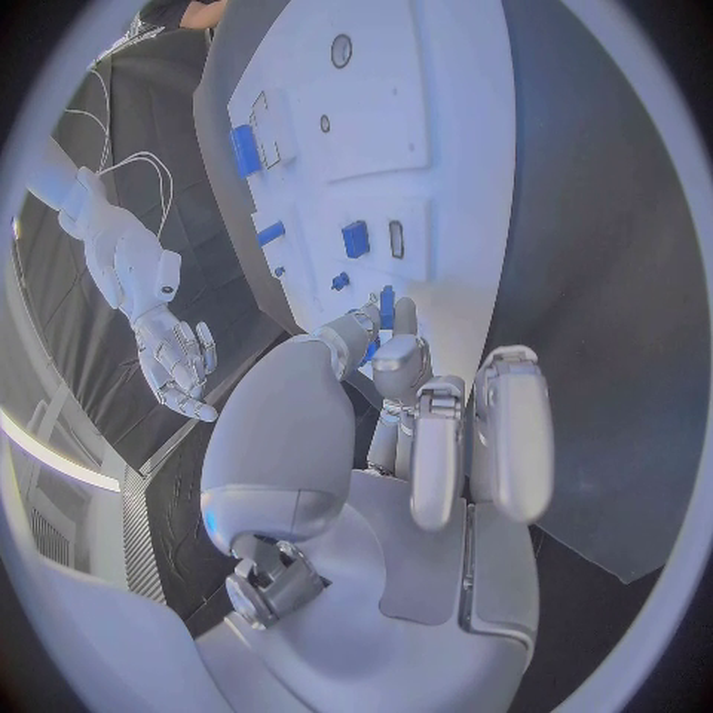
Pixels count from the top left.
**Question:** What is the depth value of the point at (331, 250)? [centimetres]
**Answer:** About 21.3 cm from the camera.

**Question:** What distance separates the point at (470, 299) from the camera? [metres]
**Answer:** Estimated at 0.134 m.

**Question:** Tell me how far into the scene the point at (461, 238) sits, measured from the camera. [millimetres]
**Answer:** Roughly 115 mm from the viewpoint.

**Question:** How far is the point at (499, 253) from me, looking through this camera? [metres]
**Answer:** Somewhere near 0.102 m.

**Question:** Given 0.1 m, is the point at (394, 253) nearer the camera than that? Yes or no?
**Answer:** No.

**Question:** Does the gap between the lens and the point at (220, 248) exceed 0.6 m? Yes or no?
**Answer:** Yes.

